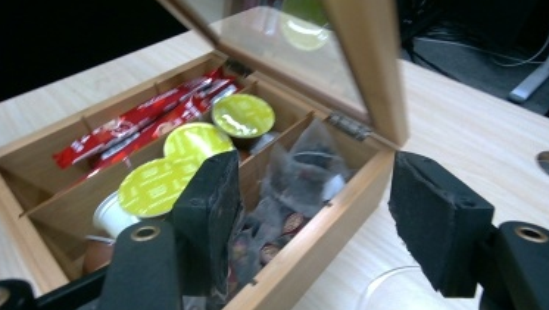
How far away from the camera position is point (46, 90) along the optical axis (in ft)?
1.416

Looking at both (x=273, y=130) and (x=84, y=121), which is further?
(x=273, y=130)

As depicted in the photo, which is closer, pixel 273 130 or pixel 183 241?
pixel 183 241

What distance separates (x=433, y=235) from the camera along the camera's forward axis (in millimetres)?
75

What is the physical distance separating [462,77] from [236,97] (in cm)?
171.5

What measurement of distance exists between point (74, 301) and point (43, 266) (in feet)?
0.517

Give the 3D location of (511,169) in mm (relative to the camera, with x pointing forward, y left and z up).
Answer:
(331, -255, -16)

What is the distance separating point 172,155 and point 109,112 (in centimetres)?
8.8

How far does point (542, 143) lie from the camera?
35.9 centimetres

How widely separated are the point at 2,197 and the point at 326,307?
0.775 feet

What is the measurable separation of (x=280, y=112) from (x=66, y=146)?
18.6cm

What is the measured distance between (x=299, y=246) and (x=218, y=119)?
0.429 feet

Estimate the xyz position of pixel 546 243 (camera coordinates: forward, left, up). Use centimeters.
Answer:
(5.9, -5.2, -1.7)

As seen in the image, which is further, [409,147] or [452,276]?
[409,147]

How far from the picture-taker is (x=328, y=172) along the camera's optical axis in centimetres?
24.9

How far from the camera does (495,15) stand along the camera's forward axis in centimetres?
154.3

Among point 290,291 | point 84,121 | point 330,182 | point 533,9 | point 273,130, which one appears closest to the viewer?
point 290,291

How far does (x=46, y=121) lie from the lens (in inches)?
15.31

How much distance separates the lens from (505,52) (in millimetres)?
1761

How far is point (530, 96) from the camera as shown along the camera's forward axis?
1.503m

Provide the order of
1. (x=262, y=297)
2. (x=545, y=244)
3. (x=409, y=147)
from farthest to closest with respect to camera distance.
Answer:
1. (x=409, y=147)
2. (x=262, y=297)
3. (x=545, y=244)

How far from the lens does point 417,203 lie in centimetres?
8.2

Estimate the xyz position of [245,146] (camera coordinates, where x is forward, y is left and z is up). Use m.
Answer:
(0.275, 0.025, 0.008)
